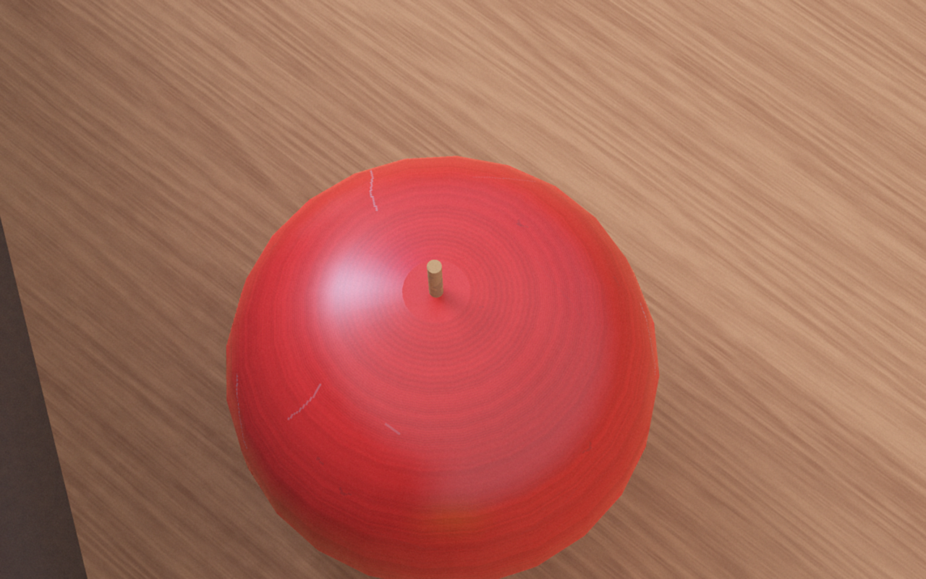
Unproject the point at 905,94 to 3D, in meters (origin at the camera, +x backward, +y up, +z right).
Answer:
(-0.430, 0.044, 0.099)

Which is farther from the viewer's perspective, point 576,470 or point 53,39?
point 53,39

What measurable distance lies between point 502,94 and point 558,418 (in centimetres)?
12.1

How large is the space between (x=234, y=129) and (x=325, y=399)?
0.383ft

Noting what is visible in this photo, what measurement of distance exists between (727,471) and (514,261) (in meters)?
0.087

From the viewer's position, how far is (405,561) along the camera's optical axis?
1.123 feet

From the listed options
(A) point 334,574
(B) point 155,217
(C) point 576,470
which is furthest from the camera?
(B) point 155,217

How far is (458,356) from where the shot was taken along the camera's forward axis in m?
0.327

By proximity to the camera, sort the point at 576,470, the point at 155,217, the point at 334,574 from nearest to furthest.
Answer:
the point at 576,470
the point at 334,574
the point at 155,217

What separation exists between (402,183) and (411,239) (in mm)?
15

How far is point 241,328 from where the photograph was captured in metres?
0.349

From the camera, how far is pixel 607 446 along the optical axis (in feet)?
1.115

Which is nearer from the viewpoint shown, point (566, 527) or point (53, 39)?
point (566, 527)

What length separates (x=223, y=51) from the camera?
1.437 feet

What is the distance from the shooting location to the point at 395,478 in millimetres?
329

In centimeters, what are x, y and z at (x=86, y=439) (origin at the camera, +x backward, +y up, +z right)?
(-40.1, -3.1, -7.9)

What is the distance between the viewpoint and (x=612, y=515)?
1.286ft

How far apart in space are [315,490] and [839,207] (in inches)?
5.74

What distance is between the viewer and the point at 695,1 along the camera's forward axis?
44.1 cm

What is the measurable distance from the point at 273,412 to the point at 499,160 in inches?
4.30

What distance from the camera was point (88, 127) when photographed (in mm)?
431

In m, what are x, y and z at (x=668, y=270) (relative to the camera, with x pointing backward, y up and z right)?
(-0.414, 0.004, 0.044)
